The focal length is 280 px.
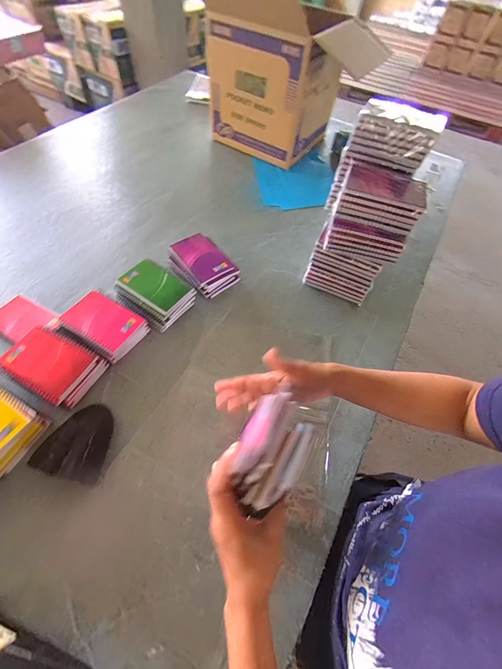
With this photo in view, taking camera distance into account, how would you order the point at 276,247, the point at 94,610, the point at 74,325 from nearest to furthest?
the point at 94,610, the point at 74,325, the point at 276,247

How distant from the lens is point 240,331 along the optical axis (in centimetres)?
55.3

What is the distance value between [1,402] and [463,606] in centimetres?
55.7

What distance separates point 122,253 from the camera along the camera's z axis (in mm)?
668

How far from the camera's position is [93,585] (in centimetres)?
35.7

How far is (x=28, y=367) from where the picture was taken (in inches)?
17.97

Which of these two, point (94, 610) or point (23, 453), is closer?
point (94, 610)

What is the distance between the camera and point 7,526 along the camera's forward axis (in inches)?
15.07

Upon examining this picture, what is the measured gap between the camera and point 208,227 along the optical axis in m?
0.722

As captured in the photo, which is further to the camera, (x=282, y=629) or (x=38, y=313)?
(x=38, y=313)

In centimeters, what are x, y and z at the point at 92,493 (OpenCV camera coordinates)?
(-22.7, 22.7, 40.5)

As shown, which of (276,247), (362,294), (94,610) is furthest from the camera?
(276,247)

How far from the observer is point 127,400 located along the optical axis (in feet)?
1.555

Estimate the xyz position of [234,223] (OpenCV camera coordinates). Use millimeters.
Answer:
(-43, -283, 723)

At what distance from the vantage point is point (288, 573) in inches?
14.95

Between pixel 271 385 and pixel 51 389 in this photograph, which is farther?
pixel 51 389

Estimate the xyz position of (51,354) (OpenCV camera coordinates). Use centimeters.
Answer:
(-33.0, 3.3, 47.0)

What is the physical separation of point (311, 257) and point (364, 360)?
0.762ft

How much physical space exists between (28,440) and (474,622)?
548 mm

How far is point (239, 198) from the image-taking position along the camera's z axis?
793mm

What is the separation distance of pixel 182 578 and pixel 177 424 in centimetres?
19.6

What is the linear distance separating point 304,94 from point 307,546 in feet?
3.159

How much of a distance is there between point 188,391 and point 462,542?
39.1 centimetres
